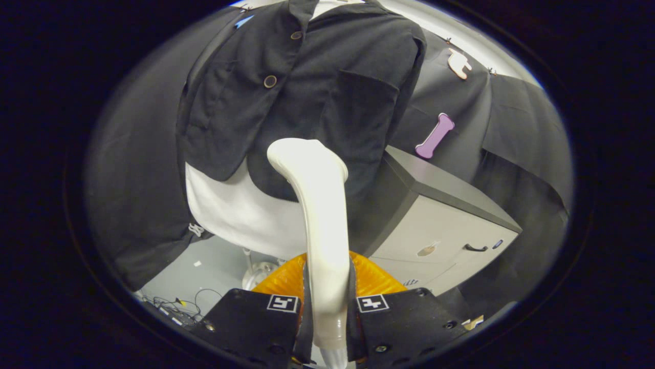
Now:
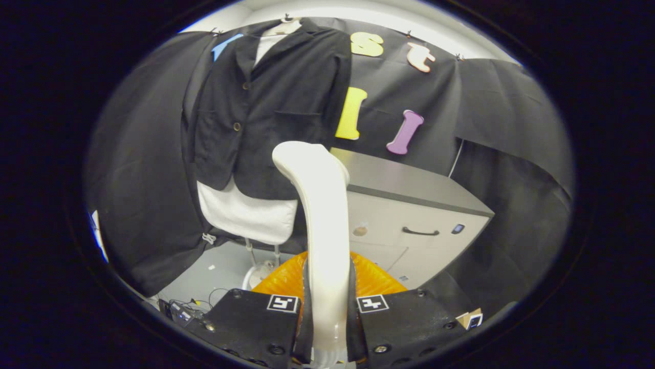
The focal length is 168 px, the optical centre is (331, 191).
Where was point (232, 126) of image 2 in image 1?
[262, 80]
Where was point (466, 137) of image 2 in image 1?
[493, 150]
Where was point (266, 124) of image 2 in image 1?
[323, 86]
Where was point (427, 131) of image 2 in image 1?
[454, 138]
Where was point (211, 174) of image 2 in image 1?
[210, 153]
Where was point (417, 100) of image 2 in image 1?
[451, 105]
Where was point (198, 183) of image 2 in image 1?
[188, 167]
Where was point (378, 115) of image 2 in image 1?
[414, 113]
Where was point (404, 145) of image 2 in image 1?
[431, 149]
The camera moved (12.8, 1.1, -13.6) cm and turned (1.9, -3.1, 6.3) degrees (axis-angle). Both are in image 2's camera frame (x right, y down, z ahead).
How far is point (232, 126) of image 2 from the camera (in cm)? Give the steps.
Match in image 1: (262, 80)
Lens distortion: too large to triangulate
Depth by eye: about 32.5 cm
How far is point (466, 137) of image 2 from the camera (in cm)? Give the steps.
Match in image 1: (493, 150)
Lens distortion: too large to triangulate
Depth by eye: about 65.5 cm
